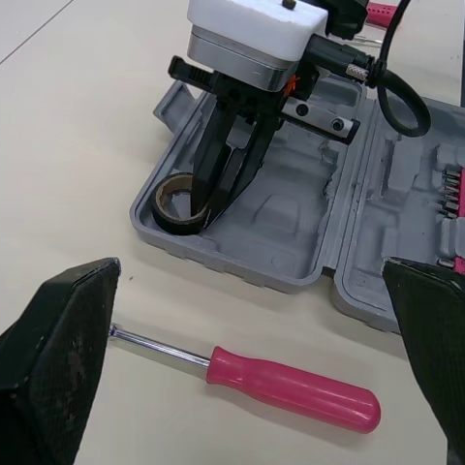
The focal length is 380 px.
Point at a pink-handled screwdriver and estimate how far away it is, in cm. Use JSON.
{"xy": [298, 391], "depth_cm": 18.3}
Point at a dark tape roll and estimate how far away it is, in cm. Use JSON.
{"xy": [177, 183], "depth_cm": 24.4}
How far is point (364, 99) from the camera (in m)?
0.29
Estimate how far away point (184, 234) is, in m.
0.23
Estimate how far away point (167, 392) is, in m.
0.19
